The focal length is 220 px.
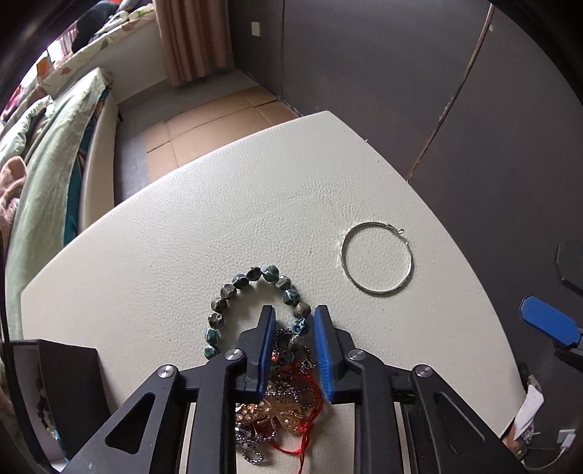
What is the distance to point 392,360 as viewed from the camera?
0.115 meters

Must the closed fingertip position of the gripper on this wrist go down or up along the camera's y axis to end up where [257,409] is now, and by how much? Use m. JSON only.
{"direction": "down", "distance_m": 0.047}

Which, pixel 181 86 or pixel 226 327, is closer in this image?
pixel 226 327

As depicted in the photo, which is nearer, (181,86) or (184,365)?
(184,365)

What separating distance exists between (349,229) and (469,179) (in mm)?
435

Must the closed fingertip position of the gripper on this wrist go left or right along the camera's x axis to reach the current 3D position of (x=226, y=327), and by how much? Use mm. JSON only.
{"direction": "left", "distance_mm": 39}

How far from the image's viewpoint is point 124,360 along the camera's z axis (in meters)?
0.107

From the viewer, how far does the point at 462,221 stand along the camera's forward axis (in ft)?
1.408

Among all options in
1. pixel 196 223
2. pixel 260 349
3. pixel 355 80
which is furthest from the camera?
pixel 355 80

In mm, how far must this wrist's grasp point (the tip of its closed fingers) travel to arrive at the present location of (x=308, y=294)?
14

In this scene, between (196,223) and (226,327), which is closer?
(226,327)

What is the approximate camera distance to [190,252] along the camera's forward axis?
13.8cm

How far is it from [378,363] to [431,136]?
53.4cm

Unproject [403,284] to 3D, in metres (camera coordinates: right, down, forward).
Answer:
(0.071, 0.020, 0.132)

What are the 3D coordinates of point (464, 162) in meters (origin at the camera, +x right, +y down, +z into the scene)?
(0.370, -0.198, 0.352)

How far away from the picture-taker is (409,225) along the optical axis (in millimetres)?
147

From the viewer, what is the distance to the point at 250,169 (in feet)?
0.538

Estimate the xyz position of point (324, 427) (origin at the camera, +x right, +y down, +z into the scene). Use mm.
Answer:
(18, 100, 100)

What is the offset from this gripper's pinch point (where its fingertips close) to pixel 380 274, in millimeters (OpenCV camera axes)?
(55, -21, 4)

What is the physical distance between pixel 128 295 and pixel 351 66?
0.712 m

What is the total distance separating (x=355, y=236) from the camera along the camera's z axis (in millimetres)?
144

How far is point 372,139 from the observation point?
1.890 ft

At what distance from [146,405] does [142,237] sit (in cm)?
12.9

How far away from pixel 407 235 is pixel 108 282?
22.4 cm

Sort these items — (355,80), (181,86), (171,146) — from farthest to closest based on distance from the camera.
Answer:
1. (181,86)
2. (171,146)
3. (355,80)

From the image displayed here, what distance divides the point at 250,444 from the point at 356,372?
81 mm

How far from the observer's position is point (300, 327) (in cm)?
11.4
